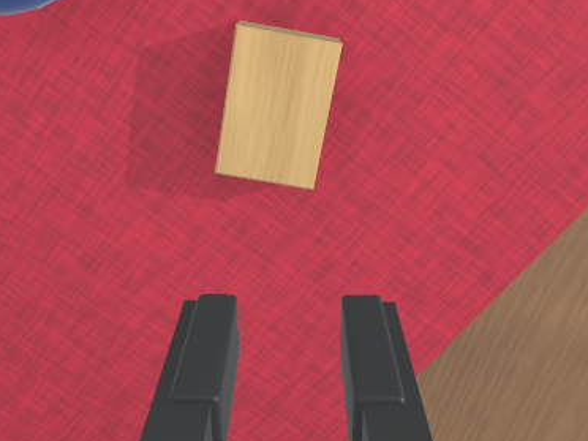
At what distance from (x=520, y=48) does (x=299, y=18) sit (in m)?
0.076

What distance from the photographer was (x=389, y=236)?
0.811ft

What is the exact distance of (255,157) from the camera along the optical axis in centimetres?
21.8

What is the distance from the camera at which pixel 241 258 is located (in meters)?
0.251

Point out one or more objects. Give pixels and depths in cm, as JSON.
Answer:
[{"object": "block", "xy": [277, 105], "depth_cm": 21.1}]

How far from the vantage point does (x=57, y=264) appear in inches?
9.94

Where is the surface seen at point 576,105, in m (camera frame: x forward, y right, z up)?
(0.228, 0.099, 0.041)

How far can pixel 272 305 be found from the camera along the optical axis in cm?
25.9

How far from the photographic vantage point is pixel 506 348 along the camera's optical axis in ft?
0.871

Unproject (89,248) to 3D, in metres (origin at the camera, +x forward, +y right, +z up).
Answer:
(0.250, -0.079, -0.011)

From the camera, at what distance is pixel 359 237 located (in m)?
0.248

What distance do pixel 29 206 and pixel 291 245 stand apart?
0.100m

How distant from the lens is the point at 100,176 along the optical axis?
9.41 inches
